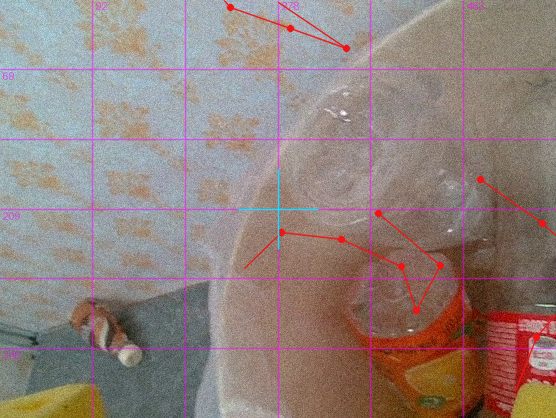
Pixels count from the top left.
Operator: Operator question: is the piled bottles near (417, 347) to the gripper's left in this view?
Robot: No
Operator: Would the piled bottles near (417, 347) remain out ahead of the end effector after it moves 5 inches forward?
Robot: No
